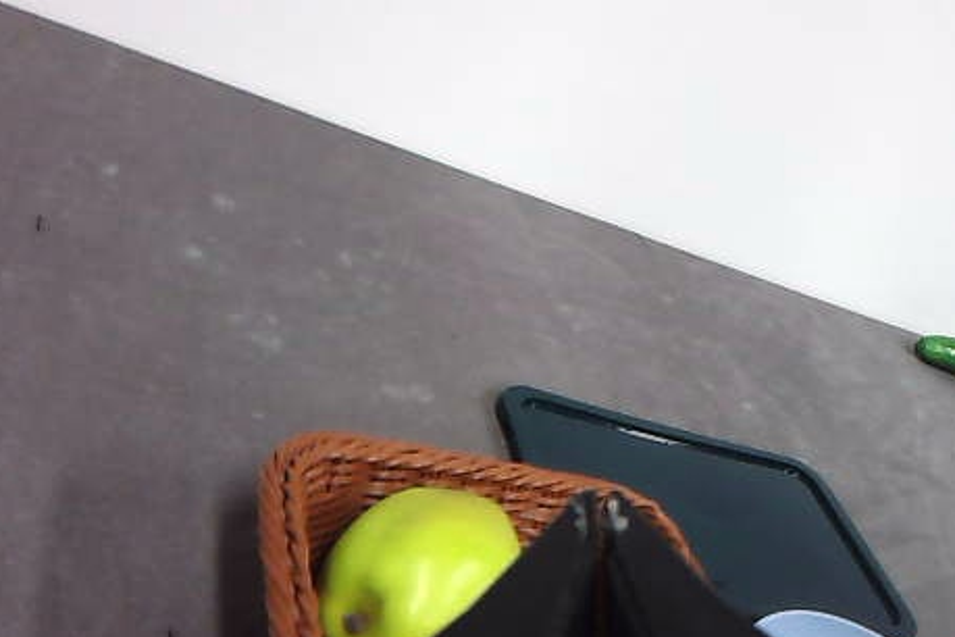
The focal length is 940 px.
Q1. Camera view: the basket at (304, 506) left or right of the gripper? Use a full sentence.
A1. To reach the basket, the hand has to go left.

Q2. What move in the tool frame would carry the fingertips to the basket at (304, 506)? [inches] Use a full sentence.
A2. You'd move 4.1 inches to the left, 4.1 inches down and 6.9 inches forward.

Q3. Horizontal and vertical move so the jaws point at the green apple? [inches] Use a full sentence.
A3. To line the gripper up with the green apple, it should move 2.3 inches to the left and 4.5 inches down.

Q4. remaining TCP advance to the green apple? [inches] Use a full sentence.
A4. Ignoring sideways offset, the green apple is ahead of the fingertips along the tool axis by 5.8 inches.

